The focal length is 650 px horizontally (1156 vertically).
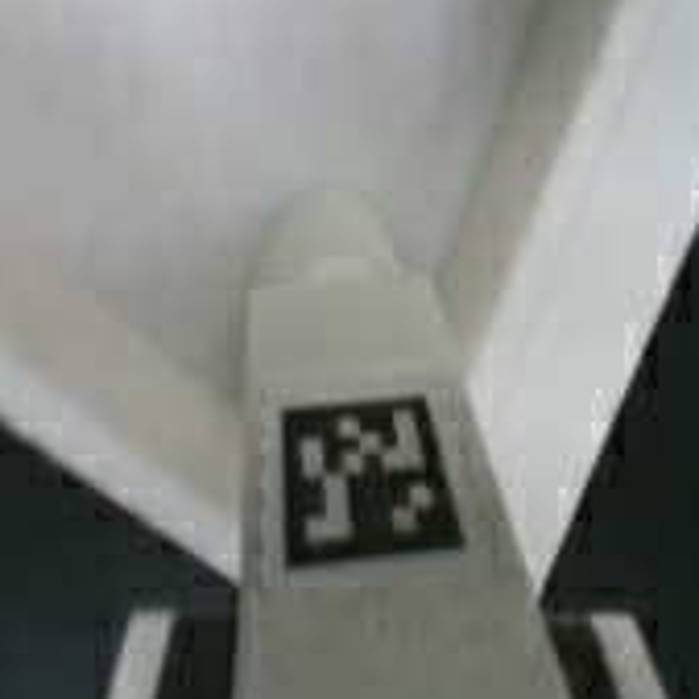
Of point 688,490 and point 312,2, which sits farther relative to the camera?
point 688,490

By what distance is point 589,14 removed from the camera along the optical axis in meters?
0.114

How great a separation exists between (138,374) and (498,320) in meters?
0.067

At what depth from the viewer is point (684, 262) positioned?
0.149 metres

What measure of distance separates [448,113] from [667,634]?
104mm

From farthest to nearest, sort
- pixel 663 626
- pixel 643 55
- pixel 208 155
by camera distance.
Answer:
pixel 663 626 > pixel 208 155 > pixel 643 55

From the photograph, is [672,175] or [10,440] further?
[10,440]

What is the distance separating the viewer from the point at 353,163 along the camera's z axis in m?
0.131

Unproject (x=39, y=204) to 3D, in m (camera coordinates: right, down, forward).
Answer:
(-0.060, -0.016, 0.125)

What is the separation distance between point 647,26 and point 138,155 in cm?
9.1

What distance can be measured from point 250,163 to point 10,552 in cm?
7.5

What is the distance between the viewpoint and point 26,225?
125 millimetres

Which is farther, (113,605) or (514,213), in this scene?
(113,605)

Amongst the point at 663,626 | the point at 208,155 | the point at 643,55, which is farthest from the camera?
the point at 663,626

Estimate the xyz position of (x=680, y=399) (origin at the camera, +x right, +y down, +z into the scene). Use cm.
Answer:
(7.8, 0.7, 15.8)

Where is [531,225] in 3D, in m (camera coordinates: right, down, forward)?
(0.031, -0.012, 0.112)

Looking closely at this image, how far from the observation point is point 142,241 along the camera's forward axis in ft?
0.425

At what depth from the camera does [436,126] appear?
132 millimetres

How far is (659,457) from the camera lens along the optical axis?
0.161 m

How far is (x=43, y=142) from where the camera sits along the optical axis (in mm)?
122

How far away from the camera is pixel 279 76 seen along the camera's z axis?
0.126 m

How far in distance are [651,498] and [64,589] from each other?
0.141 m

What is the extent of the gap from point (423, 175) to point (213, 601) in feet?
0.247
